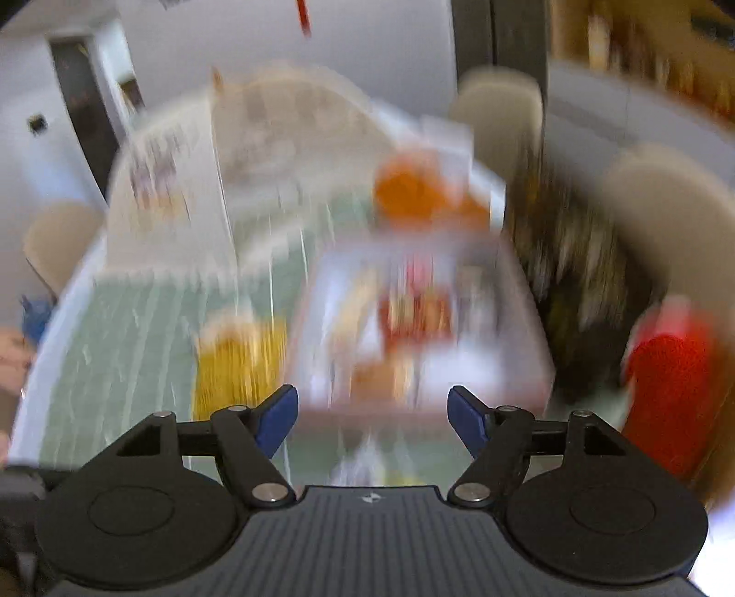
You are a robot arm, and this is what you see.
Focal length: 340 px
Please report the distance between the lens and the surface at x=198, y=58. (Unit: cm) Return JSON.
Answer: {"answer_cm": 130.6}
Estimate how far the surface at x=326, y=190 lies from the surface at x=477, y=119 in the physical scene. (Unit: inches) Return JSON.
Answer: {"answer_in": 25.9}
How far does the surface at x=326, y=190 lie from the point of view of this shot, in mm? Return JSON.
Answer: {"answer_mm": 595}
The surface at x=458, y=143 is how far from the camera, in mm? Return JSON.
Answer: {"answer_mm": 326}
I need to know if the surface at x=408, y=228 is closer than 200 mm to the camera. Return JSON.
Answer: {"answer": false}
